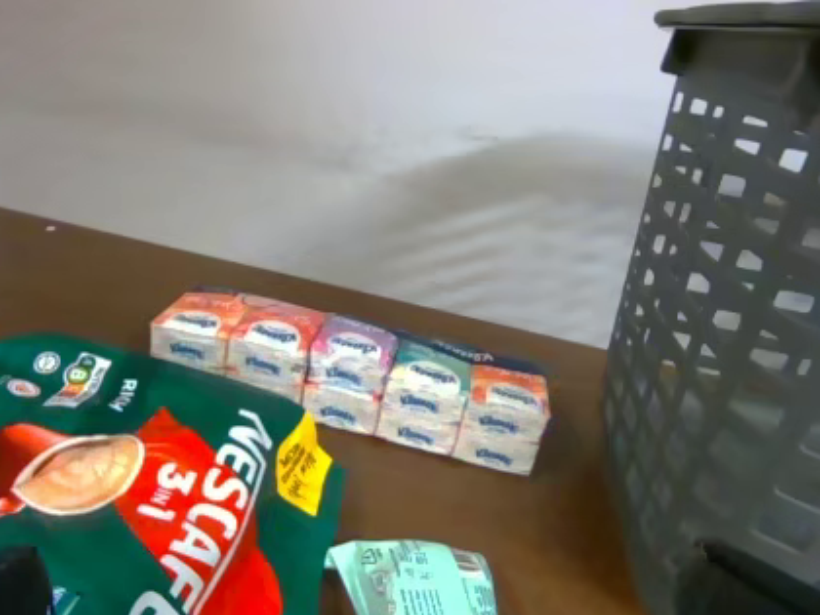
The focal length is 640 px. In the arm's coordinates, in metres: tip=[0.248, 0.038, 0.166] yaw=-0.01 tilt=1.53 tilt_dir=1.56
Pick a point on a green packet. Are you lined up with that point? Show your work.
Green packet: pixel (418, 584)
Going straight down, the gripper lands: below the picture
Error right in the picture ≈ 0.045 m
Error up in the picture ≈ 0.130 m
Picture right, in the arm's axes = (cos(yaw), sin(yaw)) = (cos(-0.01), sin(-0.01)) = (1.000, -0.010)
Picture up, in the arm's axes = (-sin(yaw), cos(yaw)) = (0.010, 1.000)
Move = error right × picture right + error up × picture up = 0.045 × (1.000, -0.010) + 0.130 × (0.010, 1.000) = (0.046, 0.130) m
Target = tip + move = (0.248, 0.038) + (0.046, 0.130) = (0.294, 0.168) m
Length of the move = √(0.046² + 0.130²) = 0.138 m
Lined up (within 0.02 m)? 0.138 ≥ 0.02, so no
